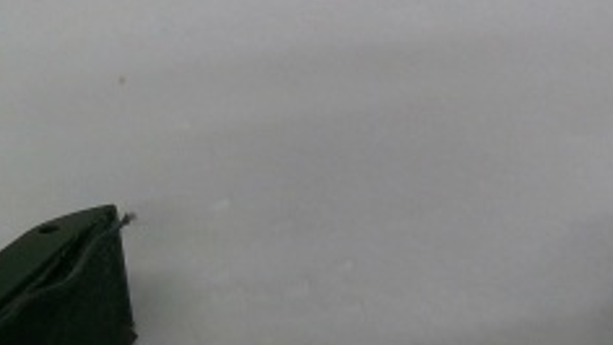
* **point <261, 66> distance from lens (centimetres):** 17
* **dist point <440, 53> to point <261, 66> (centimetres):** 5
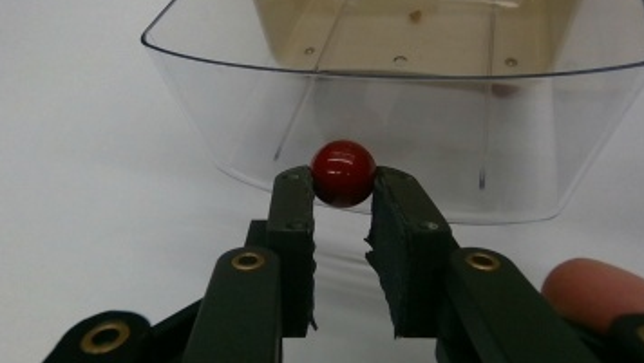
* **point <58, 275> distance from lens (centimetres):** 17
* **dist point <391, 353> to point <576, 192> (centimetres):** 9
